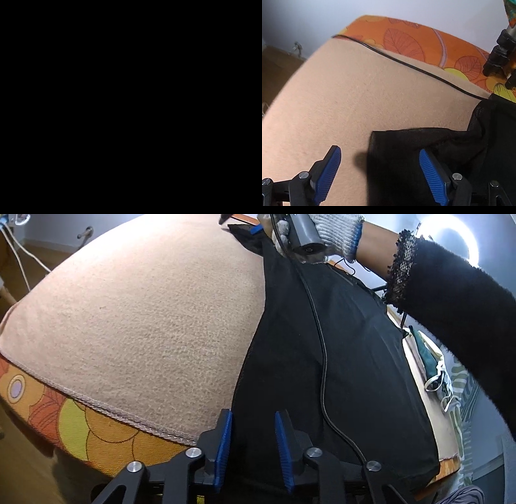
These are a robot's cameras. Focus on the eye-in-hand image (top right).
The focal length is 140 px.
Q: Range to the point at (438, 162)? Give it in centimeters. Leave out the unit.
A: 8.5
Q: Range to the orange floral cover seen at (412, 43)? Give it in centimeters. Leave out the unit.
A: 21.4
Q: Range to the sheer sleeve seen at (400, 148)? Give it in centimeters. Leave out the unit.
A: 12.9
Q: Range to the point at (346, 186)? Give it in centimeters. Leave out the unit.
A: 11.6
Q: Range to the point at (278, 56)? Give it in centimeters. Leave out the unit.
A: 73.1
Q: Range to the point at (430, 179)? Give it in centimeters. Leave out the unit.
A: 8.1
